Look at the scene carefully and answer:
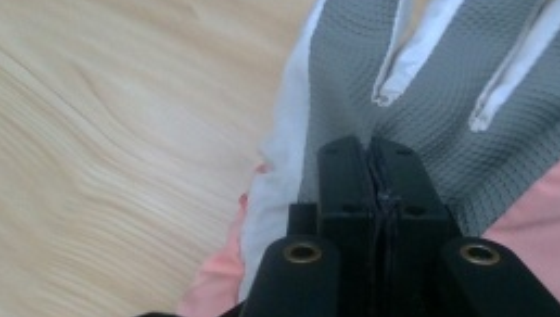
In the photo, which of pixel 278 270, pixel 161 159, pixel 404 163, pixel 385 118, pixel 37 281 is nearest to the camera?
pixel 278 270

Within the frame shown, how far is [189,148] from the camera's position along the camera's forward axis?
203 mm

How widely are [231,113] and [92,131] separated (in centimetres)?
6.0

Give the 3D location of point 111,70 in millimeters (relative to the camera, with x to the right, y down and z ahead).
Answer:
(-78, -41, 227)

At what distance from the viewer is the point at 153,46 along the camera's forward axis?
0.233 metres

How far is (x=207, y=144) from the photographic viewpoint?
0.204 meters

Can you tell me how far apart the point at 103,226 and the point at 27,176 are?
4.1 centimetres

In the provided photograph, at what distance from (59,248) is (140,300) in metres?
0.038

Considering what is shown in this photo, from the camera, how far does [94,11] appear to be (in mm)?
247

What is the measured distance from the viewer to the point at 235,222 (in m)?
0.183

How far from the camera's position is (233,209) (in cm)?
18.8

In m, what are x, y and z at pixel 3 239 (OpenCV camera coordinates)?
(-0.104, 0.031, 0.185)

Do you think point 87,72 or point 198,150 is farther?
point 87,72

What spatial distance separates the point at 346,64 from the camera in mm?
131

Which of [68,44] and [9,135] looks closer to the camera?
[9,135]

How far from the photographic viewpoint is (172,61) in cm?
22.8
